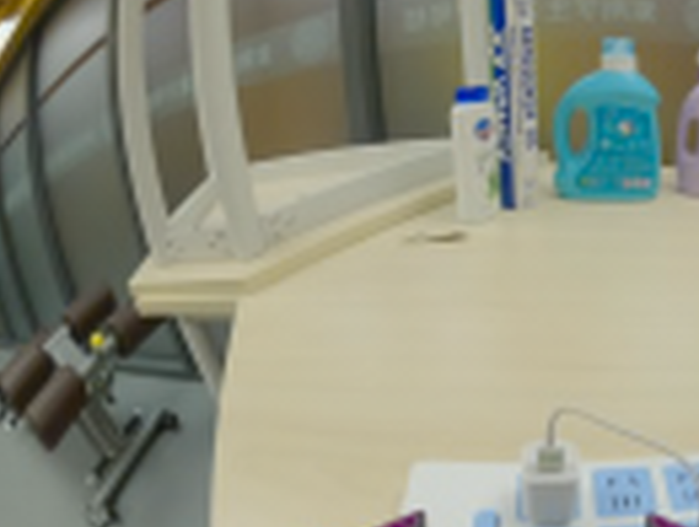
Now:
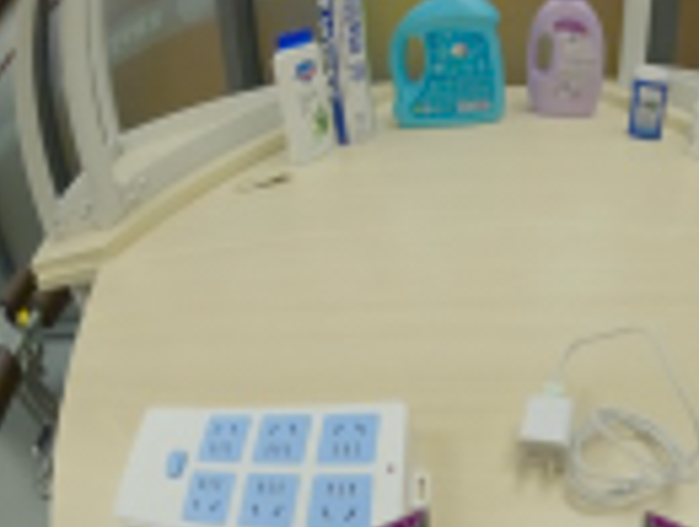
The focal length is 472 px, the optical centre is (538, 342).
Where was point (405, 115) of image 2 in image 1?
[569, 186]
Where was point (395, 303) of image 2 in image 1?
[649, 364]
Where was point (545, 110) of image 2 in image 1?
[692, 191]
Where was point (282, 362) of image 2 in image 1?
[553, 415]
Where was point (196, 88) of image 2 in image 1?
[311, 134]
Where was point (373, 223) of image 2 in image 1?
[588, 288]
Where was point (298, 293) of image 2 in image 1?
[540, 349]
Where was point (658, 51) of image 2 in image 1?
out of view
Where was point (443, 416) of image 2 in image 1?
out of view
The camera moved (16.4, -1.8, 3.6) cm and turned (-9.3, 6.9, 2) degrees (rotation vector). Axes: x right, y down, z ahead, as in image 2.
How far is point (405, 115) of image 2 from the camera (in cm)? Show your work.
Match in image 1: (569, 186)
Lens distortion: too large to triangulate
Estimated depth ≈ 66.7 cm
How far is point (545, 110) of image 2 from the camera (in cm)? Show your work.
Match in image 1: (692, 191)
Lens distortion: too large to triangulate
Estimated depth ≈ 72.1 cm
